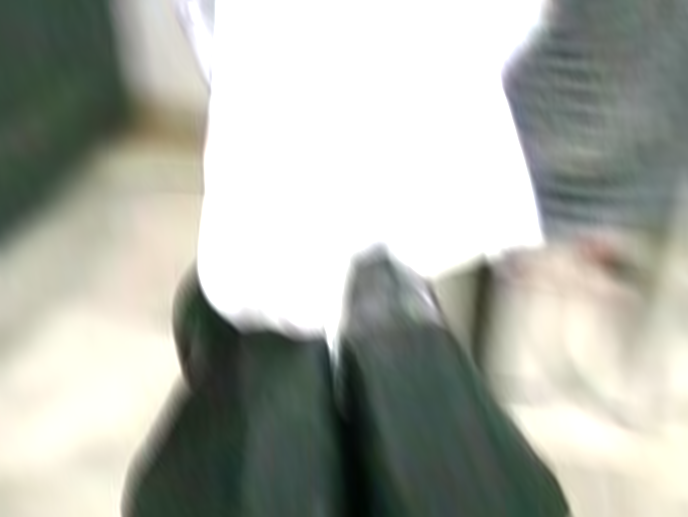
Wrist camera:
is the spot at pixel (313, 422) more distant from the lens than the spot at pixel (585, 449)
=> No.
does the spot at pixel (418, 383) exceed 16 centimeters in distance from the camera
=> No.
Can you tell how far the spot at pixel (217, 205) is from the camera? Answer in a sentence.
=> From the look of it, the spot at pixel (217, 205) is 7.8 centimeters from the camera.
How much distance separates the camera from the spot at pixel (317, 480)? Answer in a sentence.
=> The camera's distance to the spot at pixel (317, 480) comes out to 6.2 centimeters.
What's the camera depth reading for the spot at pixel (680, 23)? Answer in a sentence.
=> The spot at pixel (680, 23) is at a depth of 36.1 centimeters.
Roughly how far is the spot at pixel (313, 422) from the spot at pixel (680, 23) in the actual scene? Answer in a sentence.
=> The spot at pixel (313, 422) and the spot at pixel (680, 23) sit about 34.4 centimeters from each other.
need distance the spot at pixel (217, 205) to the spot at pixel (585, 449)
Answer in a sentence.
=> The 3D distance between the spot at pixel (217, 205) and the spot at pixel (585, 449) comes to 97.3 centimeters.
